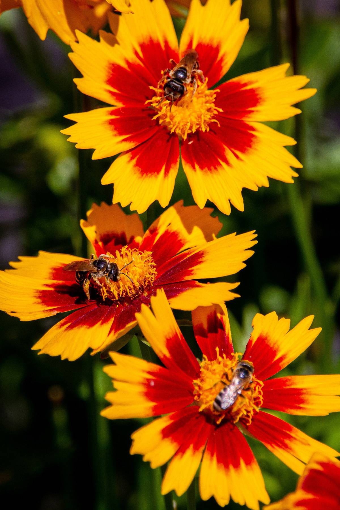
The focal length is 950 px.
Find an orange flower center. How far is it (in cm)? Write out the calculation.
Pixel: (233, 391)
Endpoints: (201, 364), (252, 415)
Span in pixels = sqrt((252 - 201)**2 + (415 - 364)**2) = 72 px
Actual span ~ 1.1 cm
Depth = focal length * actual span / span in pixels = 950 * 1.1 / 72 = 14.5 cm
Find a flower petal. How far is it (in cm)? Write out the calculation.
Pixel: (235, 161)
Endpoints: (185, 172), (295, 142)
Span in pixels = sqrt((295 - 185)**2 + (172 - 142)**2) = 114 px
Actual span ~ 1.9 cm
Depth = focal length * actual span / span in pixels = 950 * 1.9 / 114 = 15.8 cm
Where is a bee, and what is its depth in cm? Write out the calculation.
Pixel: (95, 271)
Endpoints: (63, 270), (131, 263)
Span in pixels = sqrt((131 - 63)**2 + (270 - 263)**2) = 68 px
Actual span ~ 1.1 cm
Depth = focal length * actual span / span in pixels = 950 * 1.1 / 68 = 15.4 cm
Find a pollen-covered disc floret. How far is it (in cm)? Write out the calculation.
Pixel: (186, 110)
Endpoints: (145, 103), (220, 108)
Span in pixels = sqrt((220 - 145)**2 + (108 - 103)**2) = 75 px
Actual span ~ 1.3 cm
Depth = focal length * actual span / span in pixels = 950 * 1.3 / 75 = 16.5 cm
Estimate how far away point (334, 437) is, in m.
0.191
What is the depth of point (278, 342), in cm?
14.8
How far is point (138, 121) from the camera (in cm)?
16.2
